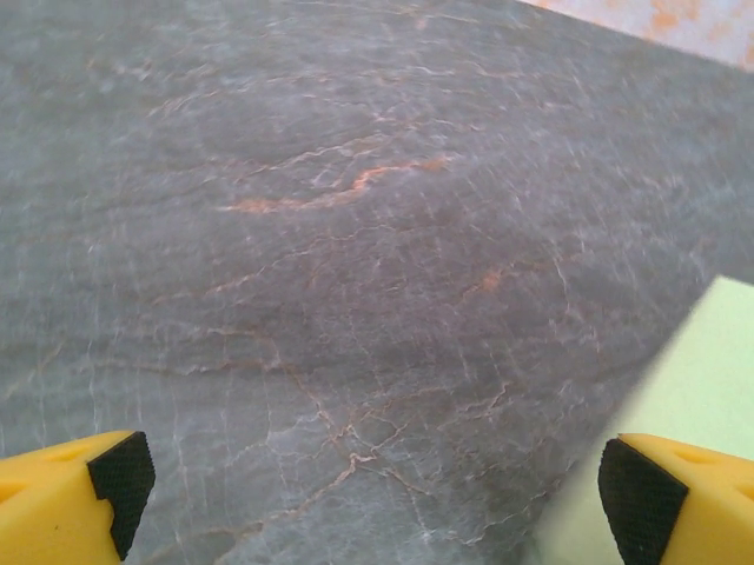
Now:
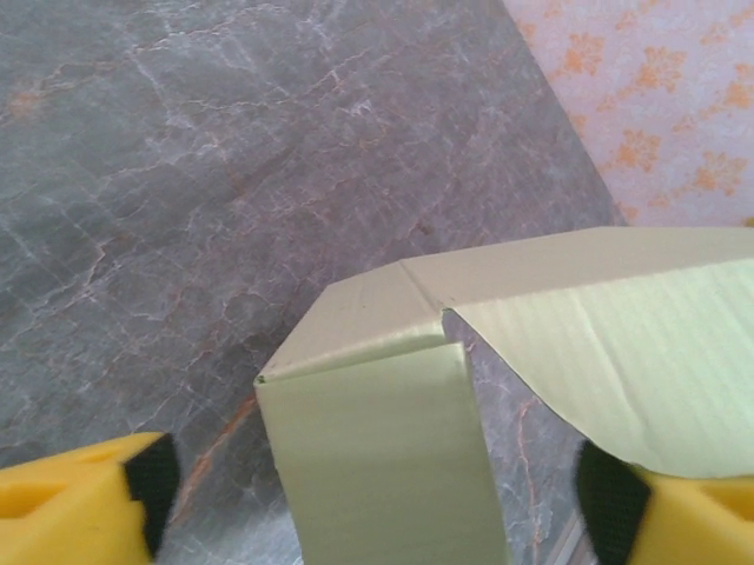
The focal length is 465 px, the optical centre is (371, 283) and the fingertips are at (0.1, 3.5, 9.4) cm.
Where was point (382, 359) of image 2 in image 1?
out of view
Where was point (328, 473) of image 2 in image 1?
out of view
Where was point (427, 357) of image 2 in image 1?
out of view
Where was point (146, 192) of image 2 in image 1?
[541, 357]
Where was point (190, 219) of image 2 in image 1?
[562, 387]
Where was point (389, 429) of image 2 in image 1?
out of view
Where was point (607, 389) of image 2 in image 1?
out of view
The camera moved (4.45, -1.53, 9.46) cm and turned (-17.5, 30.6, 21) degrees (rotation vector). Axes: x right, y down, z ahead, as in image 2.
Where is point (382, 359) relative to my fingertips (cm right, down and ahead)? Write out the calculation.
In image 1: out of view, so can't triangulate
Depth: about 8.8 cm
Right of the camera = (x - centre x) * depth / focal length = (382 - 371) * 8.8 / 465 = 0.2 cm
Down from the camera = (y - centre y) * depth / focal length = (359 - 283) * 8.8 / 465 = 1.4 cm
From the fingertips = (right, down, depth) - fingertips = (0.2, 1.4, 8.8) - (0.1, 3.5, 9.4) = (0.1, -2.1, -0.6) cm
Between the fingers? no
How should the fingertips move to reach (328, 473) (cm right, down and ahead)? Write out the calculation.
In image 1: out of view, so can't triangulate
Depth: about 8.7 cm
Right of the camera = (x - centre x) * depth / focal length = (328 - 371) * 8.7 / 465 = -0.8 cm
Down from the camera = (y - centre y) * depth / focal length = (473 - 283) * 8.7 / 465 = 3.6 cm
From the fingertips = (right, down, depth) - fingertips = (-0.8, 3.6, 8.7) - (0.1, 3.5, 9.4) = (-0.9, 0.1, -0.7) cm
Between the fingers? yes
